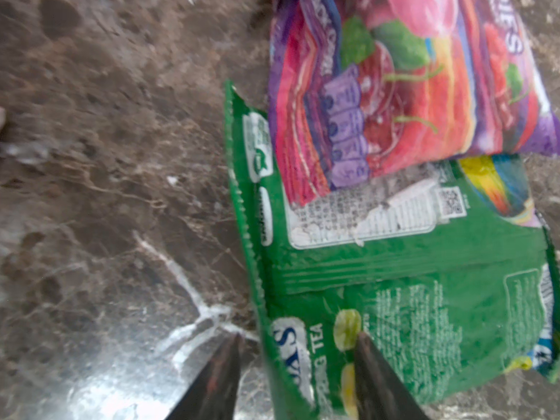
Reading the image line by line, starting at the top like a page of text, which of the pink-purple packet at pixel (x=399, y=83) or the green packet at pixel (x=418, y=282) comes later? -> the green packet
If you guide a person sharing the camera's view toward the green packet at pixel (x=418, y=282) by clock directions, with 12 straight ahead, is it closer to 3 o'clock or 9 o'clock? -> 3 o'clock
